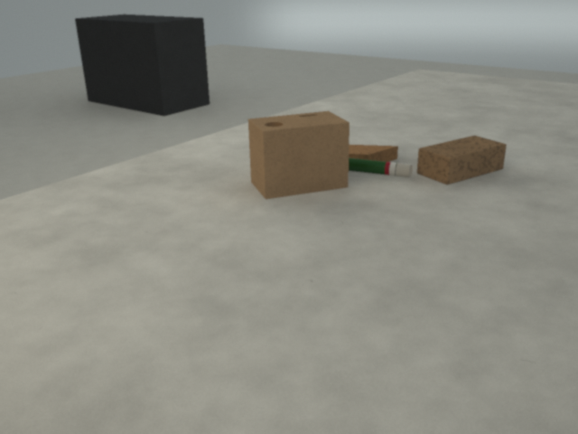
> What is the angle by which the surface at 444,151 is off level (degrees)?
Approx. 2°.
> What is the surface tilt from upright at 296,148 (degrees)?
Approx. 0°.
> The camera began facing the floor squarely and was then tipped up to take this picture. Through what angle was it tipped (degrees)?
Approx. 66°.
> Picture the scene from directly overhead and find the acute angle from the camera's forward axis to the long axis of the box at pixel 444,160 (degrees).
Approx. 58°.
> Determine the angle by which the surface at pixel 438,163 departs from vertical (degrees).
Approx. 0°.
